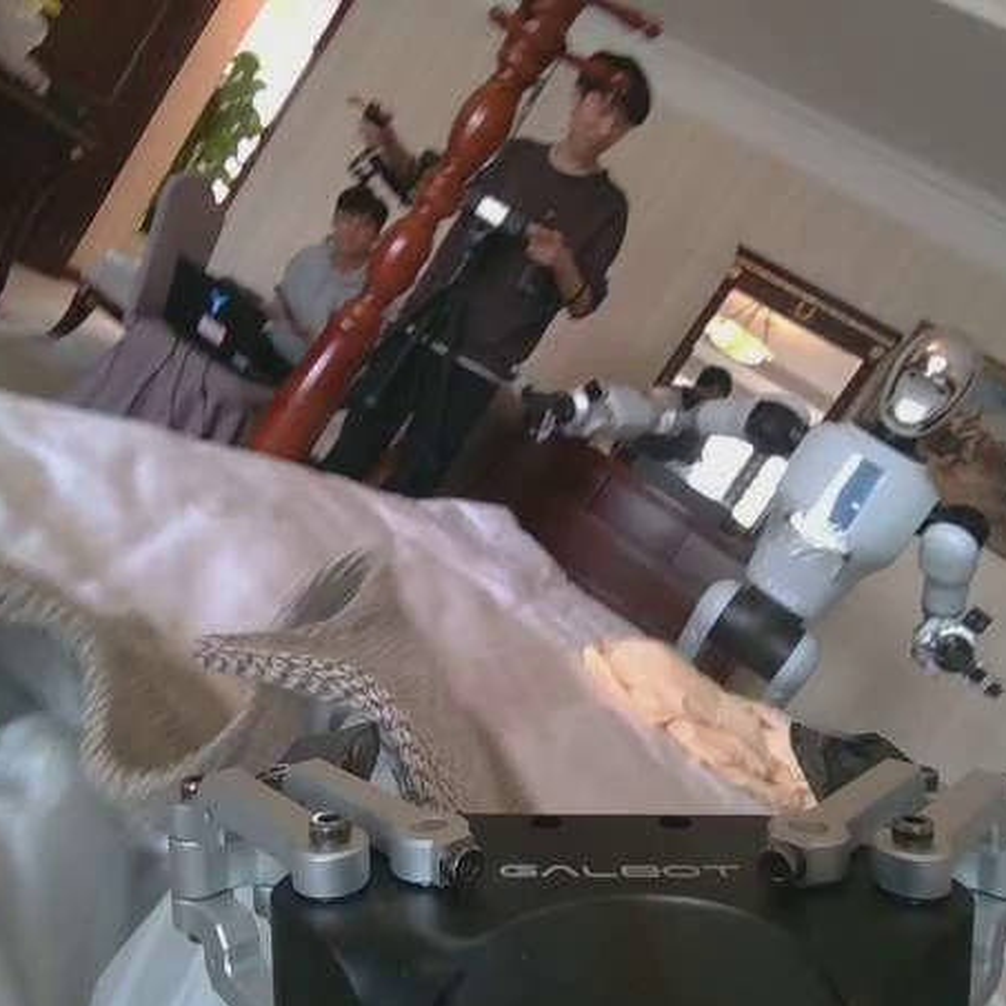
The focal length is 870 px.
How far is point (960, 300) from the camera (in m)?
3.340
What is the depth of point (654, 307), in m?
3.683
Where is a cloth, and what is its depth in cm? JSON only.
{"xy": [738, 738], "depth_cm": 111.4}
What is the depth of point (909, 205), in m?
3.418
